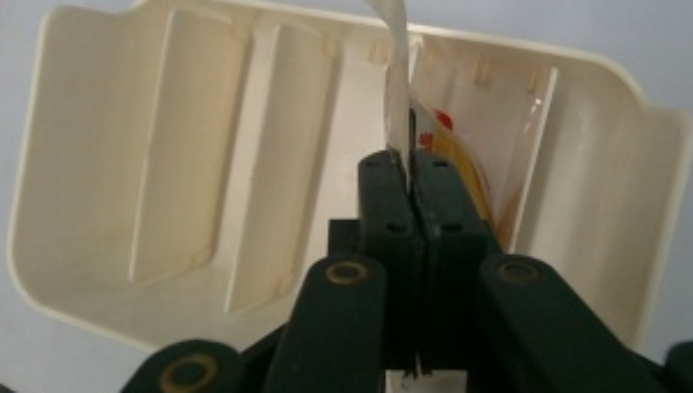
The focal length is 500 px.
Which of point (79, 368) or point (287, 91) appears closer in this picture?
point (287, 91)

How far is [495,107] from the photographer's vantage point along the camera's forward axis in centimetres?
23.2

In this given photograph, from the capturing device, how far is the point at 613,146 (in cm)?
21.3

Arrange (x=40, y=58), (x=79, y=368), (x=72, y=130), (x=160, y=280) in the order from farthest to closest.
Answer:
(x=79, y=368)
(x=160, y=280)
(x=72, y=130)
(x=40, y=58)

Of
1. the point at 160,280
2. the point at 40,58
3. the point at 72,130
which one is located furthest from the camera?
the point at 160,280

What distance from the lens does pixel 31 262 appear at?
0.215 m

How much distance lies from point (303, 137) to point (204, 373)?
18.8 centimetres

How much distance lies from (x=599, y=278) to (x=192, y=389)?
0.188 metres

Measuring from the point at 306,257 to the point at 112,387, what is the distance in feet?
0.518

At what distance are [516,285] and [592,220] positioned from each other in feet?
0.565

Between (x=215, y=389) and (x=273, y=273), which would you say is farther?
(x=273, y=273)

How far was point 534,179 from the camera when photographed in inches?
9.20

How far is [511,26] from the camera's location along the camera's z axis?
22.9cm

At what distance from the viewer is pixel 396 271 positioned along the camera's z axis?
8.0cm

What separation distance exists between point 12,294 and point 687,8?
41.1 cm

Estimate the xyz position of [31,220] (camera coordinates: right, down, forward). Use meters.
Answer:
(-0.133, 0.010, 0.212)

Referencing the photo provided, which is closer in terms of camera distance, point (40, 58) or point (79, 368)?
point (40, 58)

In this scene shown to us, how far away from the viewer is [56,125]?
0.209m

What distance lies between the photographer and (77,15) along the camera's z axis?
20.2 centimetres

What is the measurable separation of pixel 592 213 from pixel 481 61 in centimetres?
8.3

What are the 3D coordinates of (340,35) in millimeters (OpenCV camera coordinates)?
(-3, -73, 223)

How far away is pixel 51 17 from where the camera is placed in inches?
7.59

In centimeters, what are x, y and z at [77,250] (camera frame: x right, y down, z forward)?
(-12.3, 2.5, 23.2)
